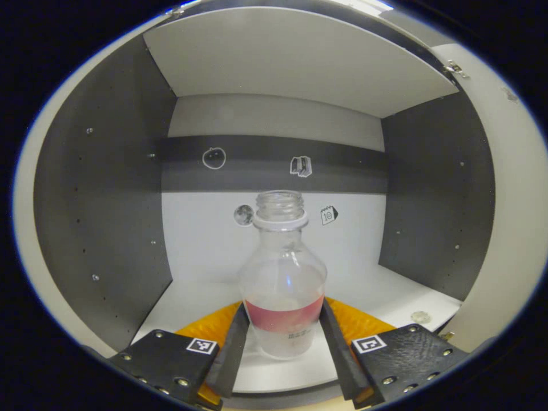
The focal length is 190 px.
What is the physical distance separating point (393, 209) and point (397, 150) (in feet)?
0.533

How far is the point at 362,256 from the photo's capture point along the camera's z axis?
392 mm

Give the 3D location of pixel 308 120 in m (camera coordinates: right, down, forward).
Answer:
(0.070, -0.200, 0.334)

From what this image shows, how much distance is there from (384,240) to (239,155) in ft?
1.339

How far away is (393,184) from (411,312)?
326 mm

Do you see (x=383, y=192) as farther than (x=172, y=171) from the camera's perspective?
Yes

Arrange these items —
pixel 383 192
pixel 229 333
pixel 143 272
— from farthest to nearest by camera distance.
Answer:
pixel 383 192 → pixel 143 272 → pixel 229 333

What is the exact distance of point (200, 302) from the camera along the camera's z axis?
0.859ft

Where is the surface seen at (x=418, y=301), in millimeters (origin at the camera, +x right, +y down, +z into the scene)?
(267, 200, 210)

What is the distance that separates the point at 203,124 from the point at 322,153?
0.789 ft

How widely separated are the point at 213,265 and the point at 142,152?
0.853ft

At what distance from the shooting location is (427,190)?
0.271 metres

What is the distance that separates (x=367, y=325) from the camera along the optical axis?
0.264ft

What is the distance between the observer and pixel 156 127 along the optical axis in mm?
237

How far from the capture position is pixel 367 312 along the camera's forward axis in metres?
0.224

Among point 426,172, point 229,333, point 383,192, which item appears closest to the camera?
point 229,333

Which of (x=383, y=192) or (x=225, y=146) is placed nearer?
(x=225, y=146)

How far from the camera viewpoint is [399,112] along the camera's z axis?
30.7 cm

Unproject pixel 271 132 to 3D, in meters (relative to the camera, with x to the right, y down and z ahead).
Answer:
(-0.006, -0.157, 0.321)

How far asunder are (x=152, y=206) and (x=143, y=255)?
0.306 feet

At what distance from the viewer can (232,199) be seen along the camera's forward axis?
318mm

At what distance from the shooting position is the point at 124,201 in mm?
180

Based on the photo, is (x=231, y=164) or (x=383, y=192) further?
(x=383, y=192)
